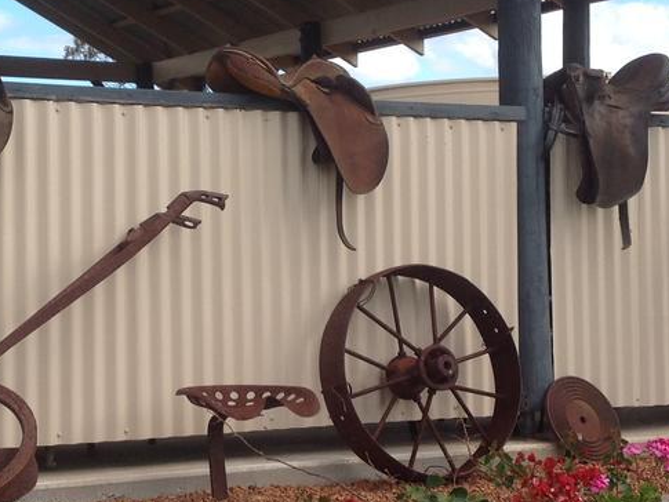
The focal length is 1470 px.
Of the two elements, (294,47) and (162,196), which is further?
(294,47)

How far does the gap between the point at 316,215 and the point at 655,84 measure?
199 cm

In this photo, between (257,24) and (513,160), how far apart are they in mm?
9045

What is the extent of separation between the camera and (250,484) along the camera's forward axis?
19.6 ft

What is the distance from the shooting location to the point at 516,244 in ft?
23.0

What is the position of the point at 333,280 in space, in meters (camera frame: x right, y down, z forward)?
(-0.01, 0.13, 6.43)

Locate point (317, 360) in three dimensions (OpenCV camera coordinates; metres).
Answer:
(-0.07, 0.47, 6.36)

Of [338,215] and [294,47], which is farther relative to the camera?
[294,47]

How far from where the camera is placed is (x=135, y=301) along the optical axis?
5904 mm

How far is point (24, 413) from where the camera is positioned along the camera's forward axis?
4.82 meters

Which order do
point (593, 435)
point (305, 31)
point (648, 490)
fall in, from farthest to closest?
1. point (305, 31)
2. point (593, 435)
3. point (648, 490)

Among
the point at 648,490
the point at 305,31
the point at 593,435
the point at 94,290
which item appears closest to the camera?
the point at 648,490

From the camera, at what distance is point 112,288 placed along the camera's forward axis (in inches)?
230

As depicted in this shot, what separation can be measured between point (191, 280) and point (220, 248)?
0.19 metres

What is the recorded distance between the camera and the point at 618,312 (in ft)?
24.2

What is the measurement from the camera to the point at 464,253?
22.5 feet

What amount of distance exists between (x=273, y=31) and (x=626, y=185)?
8.97 metres

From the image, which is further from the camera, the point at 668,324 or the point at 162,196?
the point at 668,324

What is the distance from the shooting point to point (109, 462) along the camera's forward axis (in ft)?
20.1

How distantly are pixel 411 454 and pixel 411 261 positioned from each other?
869 millimetres

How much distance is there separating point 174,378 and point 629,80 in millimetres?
2799

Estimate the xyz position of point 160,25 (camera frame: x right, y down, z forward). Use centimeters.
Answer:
(-196, -255, 1647)

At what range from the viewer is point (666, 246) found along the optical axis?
7569mm
